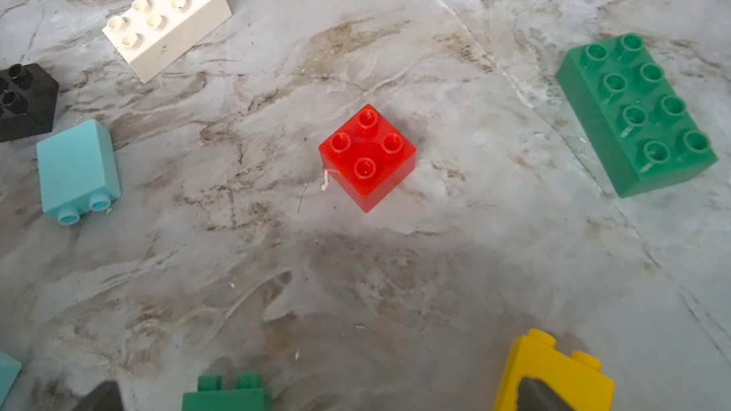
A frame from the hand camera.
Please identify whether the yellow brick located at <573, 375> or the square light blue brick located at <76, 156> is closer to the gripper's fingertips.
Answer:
the yellow brick
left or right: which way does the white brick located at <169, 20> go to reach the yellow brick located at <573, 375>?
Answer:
right
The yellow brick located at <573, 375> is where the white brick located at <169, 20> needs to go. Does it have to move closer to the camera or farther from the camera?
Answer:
closer
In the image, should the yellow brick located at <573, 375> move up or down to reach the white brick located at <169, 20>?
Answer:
up
